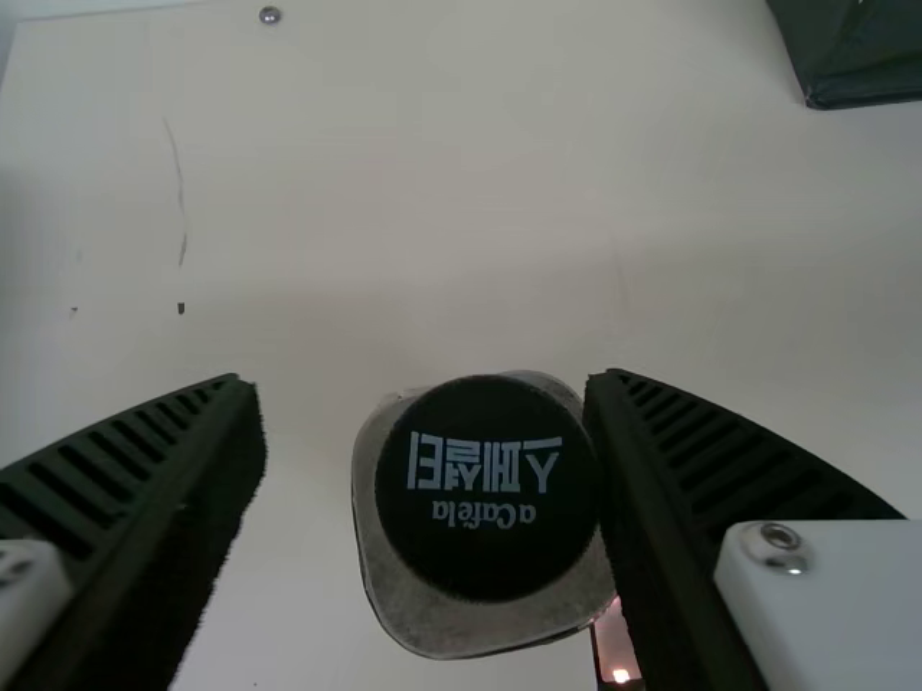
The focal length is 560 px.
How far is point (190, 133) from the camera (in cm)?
33.1
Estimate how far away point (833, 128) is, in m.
0.315
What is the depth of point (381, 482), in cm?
9.4
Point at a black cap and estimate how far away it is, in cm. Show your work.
Position in the image: (487, 474)
Opposite edges: (436, 387), (537, 588)
Size in pixels = sqrt((537 - 436)^2 + (588 - 387)^2) = 225 px
True size: about 3.7 cm
Depth = focal length * true size / size in pixels = 560 * 3.7 / 225 = 9.2 cm
